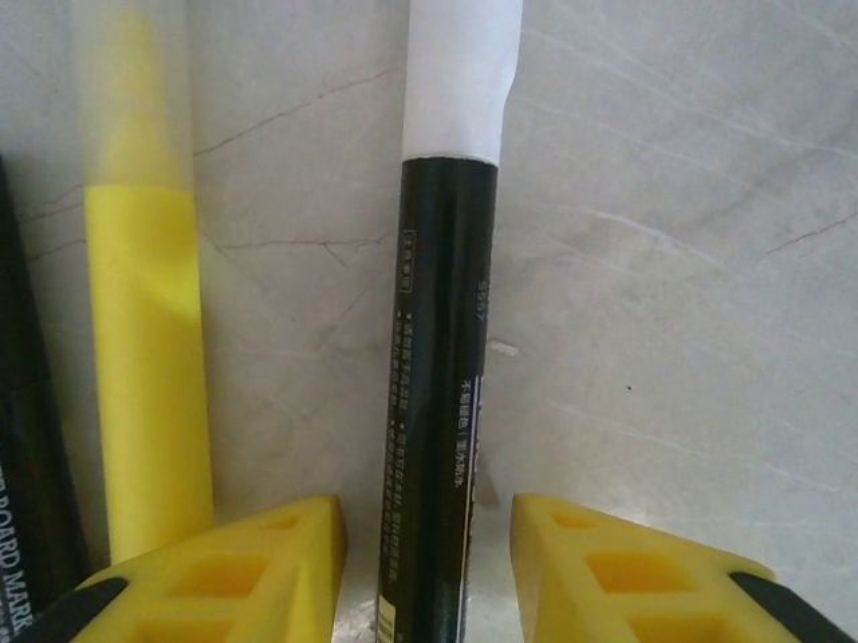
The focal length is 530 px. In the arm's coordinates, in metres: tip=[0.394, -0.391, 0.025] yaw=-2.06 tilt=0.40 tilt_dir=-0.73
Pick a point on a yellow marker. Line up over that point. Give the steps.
Yellow marker: at (145, 363)
Spot straight below the gripper: (425, 522)
Gap right in the image: about -0.042 m
Gap up in the image: about 0.031 m
Image right, in the arm's axes = (cos(yaw), sin(yaw)) = (cos(-2.06), sin(-2.06)) = (-0.470, -0.883)
Image up, in the arm's axes = (-sin(yaw), cos(yaw)) = (0.883, -0.470)
Move = gap right * image right + gap up * image up = -0.042 * (-0.470, -0.883) + 0.031 * (0.883, -0.470) = (0.047, 0.023) m
Target = tip + move = (0.394, -0.391) + (0.047, 0.023) = (0.441, -0.368) m
Distance to move = sqrt(0.047^2 + 0.023^2) = 0.052 m
Lined up to begin with (within 0.02 m)? 0.052 >= 0.02, so no
